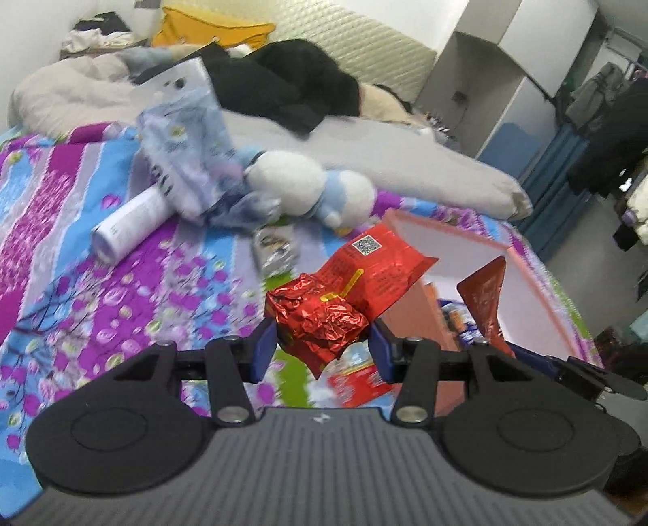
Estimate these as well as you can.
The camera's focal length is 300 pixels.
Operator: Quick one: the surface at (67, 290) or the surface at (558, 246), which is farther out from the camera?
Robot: the surface at (558, 246)
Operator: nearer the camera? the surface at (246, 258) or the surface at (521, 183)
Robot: the surface at (246, 258)
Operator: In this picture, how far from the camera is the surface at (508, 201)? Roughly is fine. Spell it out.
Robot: one hundred three centimetres
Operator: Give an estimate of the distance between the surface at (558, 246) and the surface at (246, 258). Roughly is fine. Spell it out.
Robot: two hundred seventy-one centimetres
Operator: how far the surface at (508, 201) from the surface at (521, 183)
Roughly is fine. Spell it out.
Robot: one hundred sixty-three centimetres
